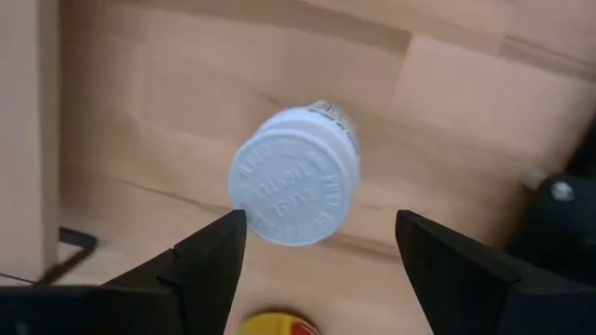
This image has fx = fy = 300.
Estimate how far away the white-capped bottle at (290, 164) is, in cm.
10.4
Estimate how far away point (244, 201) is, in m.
0.11
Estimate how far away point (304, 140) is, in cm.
10.3
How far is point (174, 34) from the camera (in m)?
0.18
